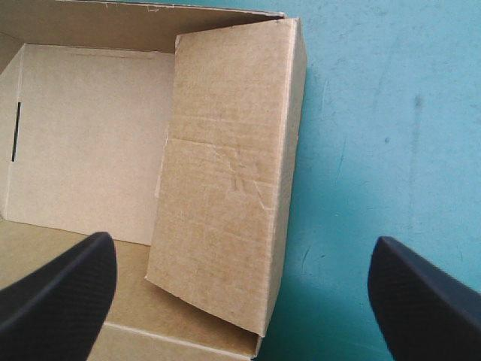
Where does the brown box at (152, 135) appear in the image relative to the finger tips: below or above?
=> Above.
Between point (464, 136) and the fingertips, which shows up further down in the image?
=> The fingertips.
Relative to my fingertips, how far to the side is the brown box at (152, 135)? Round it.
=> 8 cm left.
